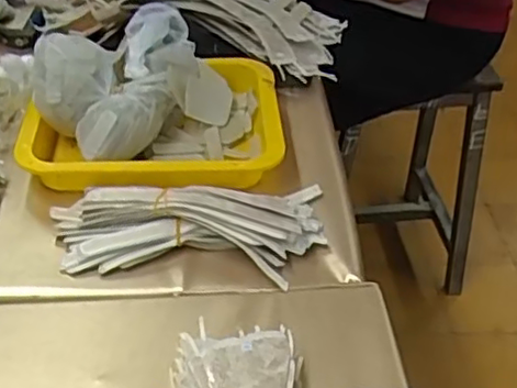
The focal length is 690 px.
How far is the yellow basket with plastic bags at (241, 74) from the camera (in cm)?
70.3
